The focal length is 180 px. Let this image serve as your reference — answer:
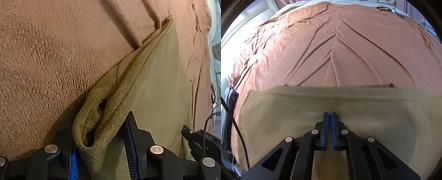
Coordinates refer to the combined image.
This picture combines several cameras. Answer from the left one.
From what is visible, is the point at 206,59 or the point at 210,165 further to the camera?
the point at 206,59

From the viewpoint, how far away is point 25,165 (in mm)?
67

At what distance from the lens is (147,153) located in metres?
0.078

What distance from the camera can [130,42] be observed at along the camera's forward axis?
0.170 meters

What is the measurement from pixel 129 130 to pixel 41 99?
5.3 centimetres

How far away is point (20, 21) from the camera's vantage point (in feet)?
0.248

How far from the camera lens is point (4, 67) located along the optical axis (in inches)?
2.82

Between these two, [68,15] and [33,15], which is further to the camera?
[68,15]

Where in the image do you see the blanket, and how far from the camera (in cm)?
[15, 1], 7.2 cm

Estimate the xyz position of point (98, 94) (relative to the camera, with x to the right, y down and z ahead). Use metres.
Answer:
(-0.008, 0.003, 0.117)

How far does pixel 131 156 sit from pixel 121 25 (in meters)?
0.119

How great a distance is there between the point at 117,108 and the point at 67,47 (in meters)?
0.050

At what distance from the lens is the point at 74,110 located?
11.0 cm

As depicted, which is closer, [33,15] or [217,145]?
[33,15]

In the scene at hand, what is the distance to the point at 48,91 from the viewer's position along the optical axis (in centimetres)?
9.4

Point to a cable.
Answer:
[205,124]

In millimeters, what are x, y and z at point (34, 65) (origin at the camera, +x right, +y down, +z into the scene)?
(-40, -12, 86)

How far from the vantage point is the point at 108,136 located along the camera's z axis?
98mm

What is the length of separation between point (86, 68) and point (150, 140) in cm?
6.3
